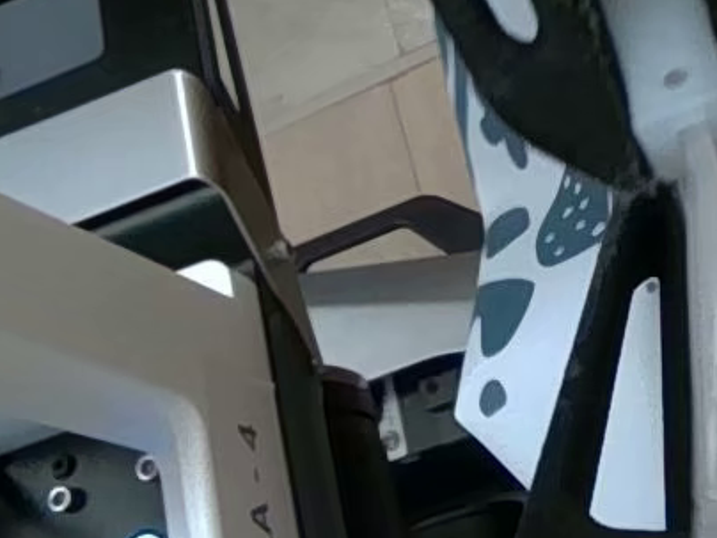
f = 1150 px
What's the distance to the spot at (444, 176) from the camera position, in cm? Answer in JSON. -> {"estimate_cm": 117.3}
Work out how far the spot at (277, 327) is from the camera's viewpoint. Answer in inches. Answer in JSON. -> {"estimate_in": 18.5}
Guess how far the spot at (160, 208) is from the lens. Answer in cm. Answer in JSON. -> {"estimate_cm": 47.7}
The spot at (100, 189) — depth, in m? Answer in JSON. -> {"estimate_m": 0.486}
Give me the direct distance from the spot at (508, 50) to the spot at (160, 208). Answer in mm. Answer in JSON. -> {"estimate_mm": 410}
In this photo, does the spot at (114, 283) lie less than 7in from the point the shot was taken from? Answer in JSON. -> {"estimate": false}
